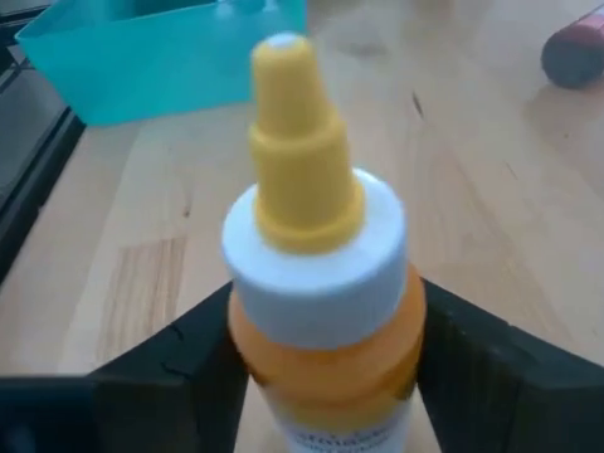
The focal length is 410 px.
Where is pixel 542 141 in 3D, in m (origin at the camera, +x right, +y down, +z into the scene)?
(0.124, -0.044, 0.211)

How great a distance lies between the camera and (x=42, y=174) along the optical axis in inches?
10.03

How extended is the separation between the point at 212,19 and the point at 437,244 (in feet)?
0.605

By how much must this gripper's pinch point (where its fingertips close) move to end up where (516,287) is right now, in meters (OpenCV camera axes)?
(0.071, 0.005, 0.045)

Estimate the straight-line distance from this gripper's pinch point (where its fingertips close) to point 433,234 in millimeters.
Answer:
84

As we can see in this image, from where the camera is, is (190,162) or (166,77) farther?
(166,77)

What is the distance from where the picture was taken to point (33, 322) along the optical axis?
0.574ft

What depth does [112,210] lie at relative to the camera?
0.223 metres

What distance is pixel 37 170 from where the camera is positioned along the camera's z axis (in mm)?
256

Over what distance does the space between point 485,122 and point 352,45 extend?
0.475 ft

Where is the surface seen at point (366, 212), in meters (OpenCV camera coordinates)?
(0.010, -0.002, 0.066)

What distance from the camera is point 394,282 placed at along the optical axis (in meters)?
0.065

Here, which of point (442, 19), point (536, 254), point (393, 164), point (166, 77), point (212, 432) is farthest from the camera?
point (442, 19)

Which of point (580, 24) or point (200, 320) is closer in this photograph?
point (200, 320)

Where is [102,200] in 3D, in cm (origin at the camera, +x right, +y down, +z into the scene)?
(-11.3, -1.5, 23.0)

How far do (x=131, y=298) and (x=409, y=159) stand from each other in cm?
15.2

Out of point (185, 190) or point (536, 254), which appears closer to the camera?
point (536, 254)

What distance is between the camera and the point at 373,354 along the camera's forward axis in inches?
2.73

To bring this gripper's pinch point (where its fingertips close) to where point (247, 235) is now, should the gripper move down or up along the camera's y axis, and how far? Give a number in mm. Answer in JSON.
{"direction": "up", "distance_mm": 17}

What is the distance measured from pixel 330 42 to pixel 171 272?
9.74 inches

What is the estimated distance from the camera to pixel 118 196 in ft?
0.755

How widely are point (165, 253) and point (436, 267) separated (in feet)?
0.399

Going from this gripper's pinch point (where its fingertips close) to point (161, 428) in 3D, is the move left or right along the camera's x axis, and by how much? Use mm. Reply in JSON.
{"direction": "left", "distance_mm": 25}

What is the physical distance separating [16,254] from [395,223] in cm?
22.3

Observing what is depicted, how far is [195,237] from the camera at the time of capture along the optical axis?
0.648 ft

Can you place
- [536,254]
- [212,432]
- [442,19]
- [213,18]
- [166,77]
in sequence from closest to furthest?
[212,432] → [536,254] → [213,18] → [166,77] → [442,19]

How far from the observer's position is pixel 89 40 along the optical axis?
9.66 inches
